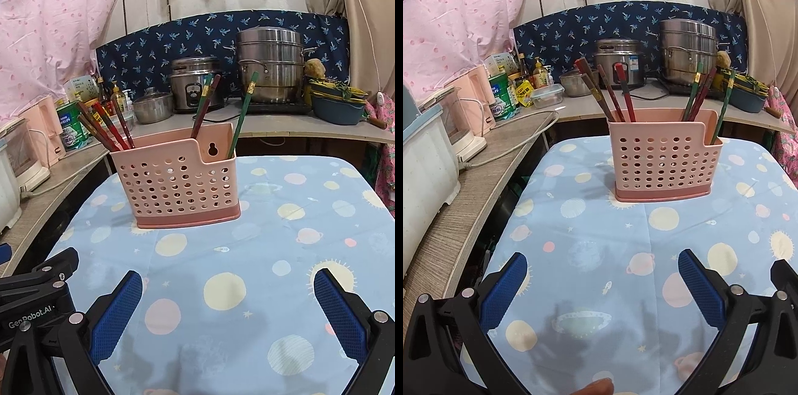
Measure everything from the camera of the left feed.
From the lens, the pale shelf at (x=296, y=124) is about 64.3 cm away.
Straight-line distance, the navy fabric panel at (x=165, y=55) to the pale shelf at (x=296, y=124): 82.0 cm.
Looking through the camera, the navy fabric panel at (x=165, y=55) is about 98.1 cm away.
